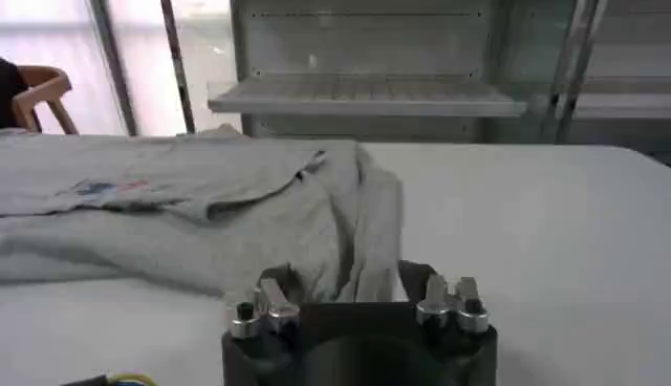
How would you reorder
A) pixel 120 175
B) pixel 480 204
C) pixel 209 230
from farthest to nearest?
pixel 120 175, pixel 480 204, pixel 209 230

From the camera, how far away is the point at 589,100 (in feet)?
3.316

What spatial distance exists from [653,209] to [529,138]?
72.5cm

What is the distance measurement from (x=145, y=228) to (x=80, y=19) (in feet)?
5.928

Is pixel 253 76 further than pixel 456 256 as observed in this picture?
Yes

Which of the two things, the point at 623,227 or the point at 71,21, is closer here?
the point at 623,227

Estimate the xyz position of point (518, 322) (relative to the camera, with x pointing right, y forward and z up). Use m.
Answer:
(0.103, 0.198, -0.071)

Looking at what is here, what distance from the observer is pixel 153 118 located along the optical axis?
5.588ft

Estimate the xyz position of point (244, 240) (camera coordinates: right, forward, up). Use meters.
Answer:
(-0.073, 0.269, -0.032)

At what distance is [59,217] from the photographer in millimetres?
297

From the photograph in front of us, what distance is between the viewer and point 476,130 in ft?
4.275

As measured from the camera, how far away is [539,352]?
18.1cm

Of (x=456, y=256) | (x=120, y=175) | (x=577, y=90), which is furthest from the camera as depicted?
(x=577, y=90)

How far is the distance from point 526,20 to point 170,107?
1520mm

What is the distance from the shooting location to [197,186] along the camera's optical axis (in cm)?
35.0

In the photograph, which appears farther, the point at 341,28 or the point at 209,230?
the point at 341,28

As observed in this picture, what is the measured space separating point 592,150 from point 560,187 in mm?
152

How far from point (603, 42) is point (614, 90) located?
0.199 metres

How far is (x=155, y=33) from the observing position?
59.72 inches

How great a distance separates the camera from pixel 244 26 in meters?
1.253

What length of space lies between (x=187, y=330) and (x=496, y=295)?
187mm

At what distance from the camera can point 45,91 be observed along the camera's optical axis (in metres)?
1.275

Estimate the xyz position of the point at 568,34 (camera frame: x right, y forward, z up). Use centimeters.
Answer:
(51.0, 76.4, 36.8)
